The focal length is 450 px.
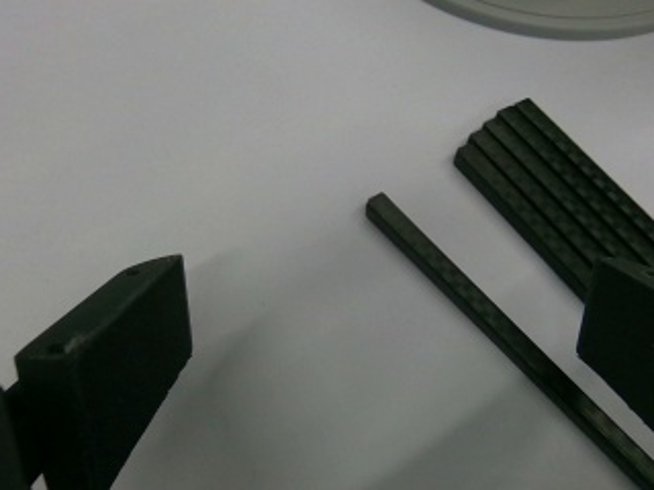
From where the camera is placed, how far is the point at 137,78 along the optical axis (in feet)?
0.48

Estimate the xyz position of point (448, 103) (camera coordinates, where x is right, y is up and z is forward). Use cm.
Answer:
(3.9, 4.5, 13.9)

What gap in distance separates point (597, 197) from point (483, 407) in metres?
0.07

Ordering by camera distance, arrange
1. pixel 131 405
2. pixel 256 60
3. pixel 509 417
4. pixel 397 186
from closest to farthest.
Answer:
1. pixel 131 405
2. pixel 509 417
3. pixel 397 186
4. pixel 256 60

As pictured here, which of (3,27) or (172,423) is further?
(3,27)

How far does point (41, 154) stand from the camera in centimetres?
13.6

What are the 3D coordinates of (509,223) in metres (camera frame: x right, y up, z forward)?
(0.050, 0.006, 0.120)

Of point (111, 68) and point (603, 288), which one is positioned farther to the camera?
point (111, 68)

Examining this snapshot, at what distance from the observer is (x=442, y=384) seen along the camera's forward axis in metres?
0.10

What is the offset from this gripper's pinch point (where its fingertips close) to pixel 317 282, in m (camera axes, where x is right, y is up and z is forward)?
(-0.017, -0.002, 0.003)

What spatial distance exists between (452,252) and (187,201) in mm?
75

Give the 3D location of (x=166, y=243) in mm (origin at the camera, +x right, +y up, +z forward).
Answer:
(-43, 0, 122)

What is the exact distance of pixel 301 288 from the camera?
115 millimetres

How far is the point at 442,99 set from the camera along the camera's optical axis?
0.14 m

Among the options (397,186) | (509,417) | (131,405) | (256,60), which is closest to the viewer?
(131,405)

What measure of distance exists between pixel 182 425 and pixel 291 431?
2.5 centimetres

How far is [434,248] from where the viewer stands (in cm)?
11.5

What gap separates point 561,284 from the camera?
0.11 m

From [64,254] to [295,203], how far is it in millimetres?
64

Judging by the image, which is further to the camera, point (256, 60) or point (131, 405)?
point (256, 60)

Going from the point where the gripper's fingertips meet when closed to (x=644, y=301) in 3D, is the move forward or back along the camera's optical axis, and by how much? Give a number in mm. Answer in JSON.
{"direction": "back", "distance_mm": 41}

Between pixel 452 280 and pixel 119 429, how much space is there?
79 millimetres

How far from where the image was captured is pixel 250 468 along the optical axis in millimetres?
98

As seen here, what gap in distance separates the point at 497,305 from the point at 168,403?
8.3 cm

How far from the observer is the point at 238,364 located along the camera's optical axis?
108mm

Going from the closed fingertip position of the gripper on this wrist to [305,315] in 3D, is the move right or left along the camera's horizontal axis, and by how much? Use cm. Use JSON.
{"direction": "left", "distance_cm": 2.0}

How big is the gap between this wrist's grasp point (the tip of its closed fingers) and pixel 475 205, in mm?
34
